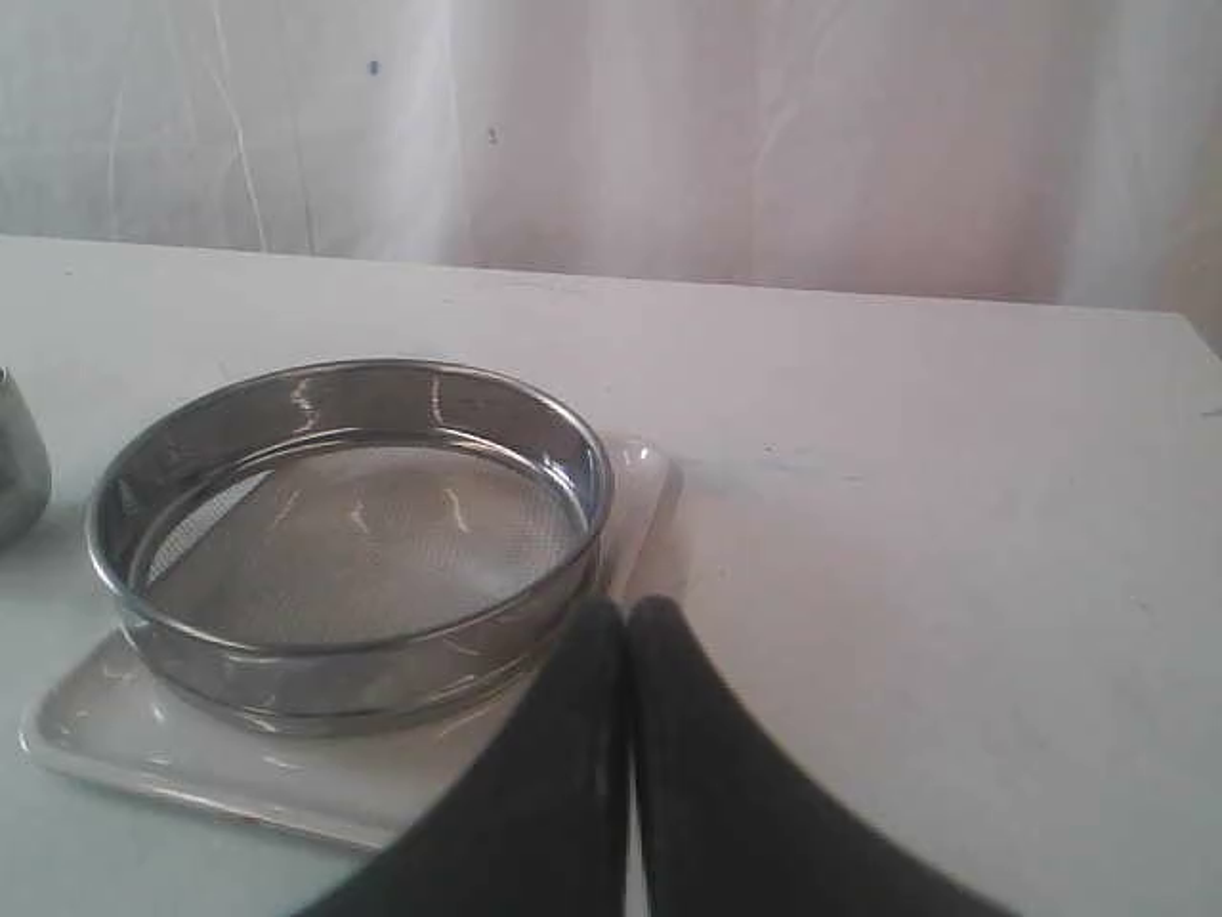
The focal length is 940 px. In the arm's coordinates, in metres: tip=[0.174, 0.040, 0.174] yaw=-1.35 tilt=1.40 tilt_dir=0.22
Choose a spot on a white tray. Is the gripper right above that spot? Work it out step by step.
White tray: pixel (111, 726)
Going straight down, the gripper lands: below the image
Gap right in the image ~ -0.174 m
Gap up in the image ~ 0.152 m
Image right, in the arm's axes = (cos(yaw), sin(yaw)) = (cos(-1.35), sin(-1.35)) = (0.219, -0.976)
Image up, in the arm's axes = (-sin(yaw), cos(yaw)) = (0.976, 0.219)
Move = gap right * image right + gap up * image up = -0.174 * (0.219, -0.976) + 0.152 * (0.976, 0.219) = (0.110, 0.203) m
New position = tip + move = (0.174, 0.040) + (0.110, 0.203) = (0.284, 0.243) m
Distance to move = sqrt(0.110**2 + 0.203**2) = 0.231 m
Lined up (within 0.02 m)? 0.231 >= 0.02, so no
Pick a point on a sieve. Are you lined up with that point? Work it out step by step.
Sieve: pixel (337, 545)
Going straight down, the gripper lands: below the image
Gap right in the image ~ -0.117 m
Gap up in the image ~ 0.249 m
Image right, in the arm's axes = (cos(yaw), sin(yaw)) = (cos(-1.35), sin(-1.35)) = (0.219, -0.976)
Image up, in the arm's axes = (-sin(yaw), cos(yaw)) = (0.976, 0.219)
Move = gap right * image right + gap up * image up = -0.117 * (0.219, -0.976) + 0.249 * (0.976, 0.219) = (0.217, 0.169) m
New position = tip + move = (0.174, 0.040) + (0.217, 0.169) = (0.391, 0.209) m
Distance to move = sqrt(0.217**2 + 0.169**2) = 0.275 m
Lined up (within 0.02 m)? 0.275 >= 0.02, so no
